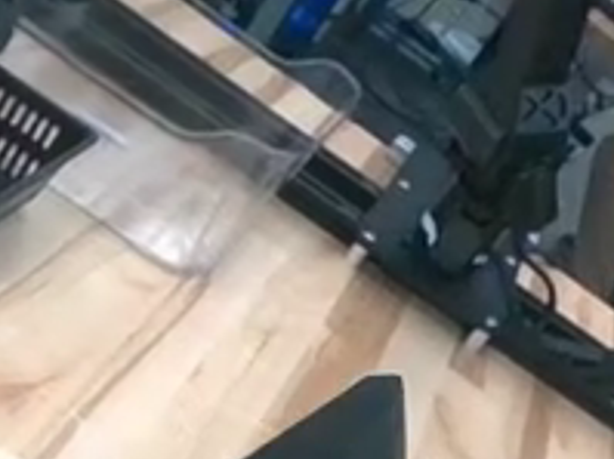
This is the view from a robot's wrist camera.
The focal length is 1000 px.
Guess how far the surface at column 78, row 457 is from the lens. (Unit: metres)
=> ~0.476 metres
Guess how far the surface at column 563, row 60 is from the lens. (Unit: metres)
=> ~0.634 metres
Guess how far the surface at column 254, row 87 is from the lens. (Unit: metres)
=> ~0.829 metres
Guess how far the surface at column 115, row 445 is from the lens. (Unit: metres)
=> ~0.492 metres
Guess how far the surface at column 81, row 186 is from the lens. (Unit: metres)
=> ~0.627 metres
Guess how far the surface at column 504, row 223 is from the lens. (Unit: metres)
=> ~0.704 metres
